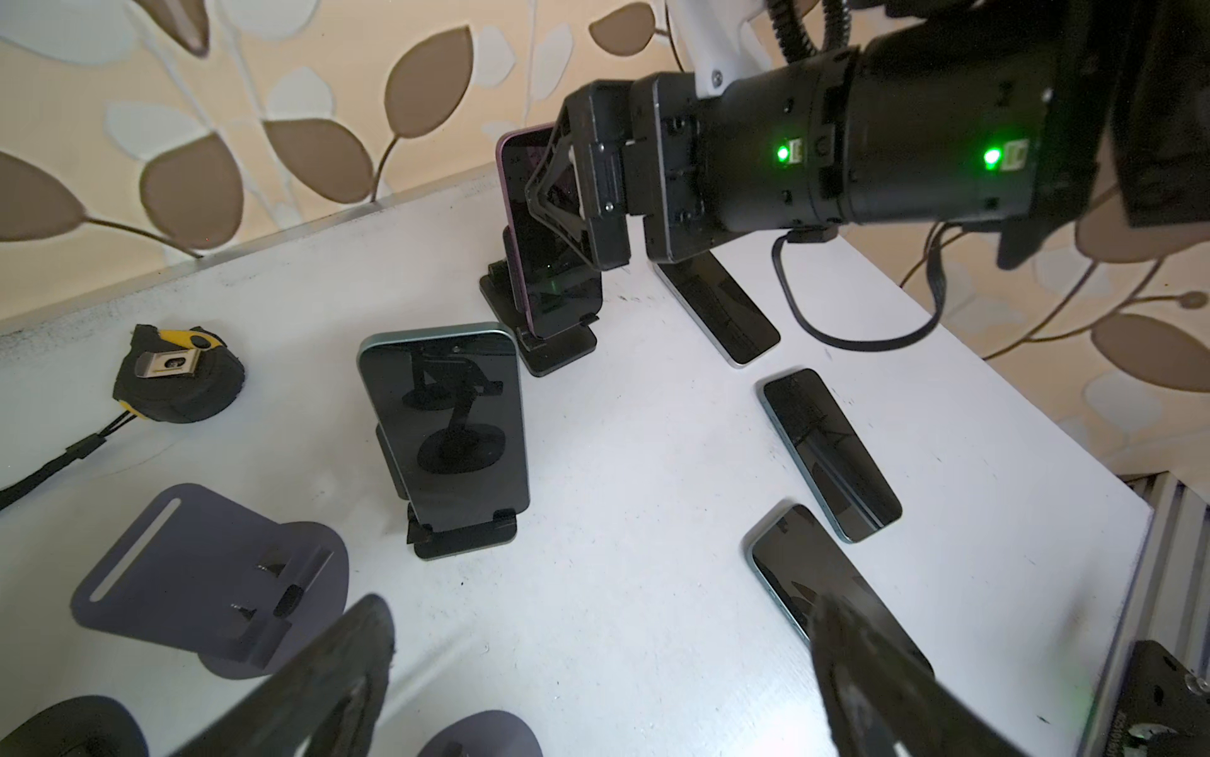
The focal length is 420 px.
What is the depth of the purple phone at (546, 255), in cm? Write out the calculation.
Physical span ≈ 14.8 cm
Endpoints: (507, 133), (570, 327)
Apparent span = √((570 - 507)² + (327 - 133)²) = 204 px
Distance = focal length · physical span / apparent span = 420 · 14.8 / 204 = 30.5 cm
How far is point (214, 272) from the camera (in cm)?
36.8
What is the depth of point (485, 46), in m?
0.426
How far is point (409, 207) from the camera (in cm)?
44.4
